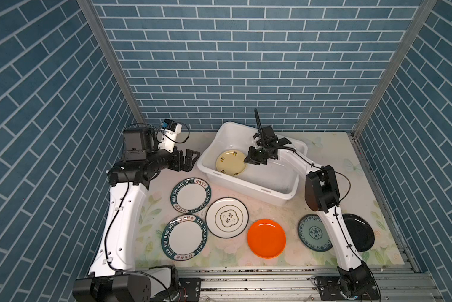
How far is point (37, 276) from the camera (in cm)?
59.1
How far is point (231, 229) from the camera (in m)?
0.877
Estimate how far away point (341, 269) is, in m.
0.686
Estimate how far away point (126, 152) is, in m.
0.534
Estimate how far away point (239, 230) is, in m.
0.872
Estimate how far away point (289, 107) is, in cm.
113.8
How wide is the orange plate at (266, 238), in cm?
15.3
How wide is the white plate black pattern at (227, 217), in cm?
17.6
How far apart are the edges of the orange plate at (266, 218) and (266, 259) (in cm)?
15.8
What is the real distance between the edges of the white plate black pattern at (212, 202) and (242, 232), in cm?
18.1
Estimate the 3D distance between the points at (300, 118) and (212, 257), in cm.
81.3
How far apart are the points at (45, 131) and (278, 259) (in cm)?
85.2
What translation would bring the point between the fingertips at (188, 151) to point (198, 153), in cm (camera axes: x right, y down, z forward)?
4.2, 0.7, -3.4
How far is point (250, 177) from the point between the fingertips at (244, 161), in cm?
8.4
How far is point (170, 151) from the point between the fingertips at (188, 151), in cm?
10.5
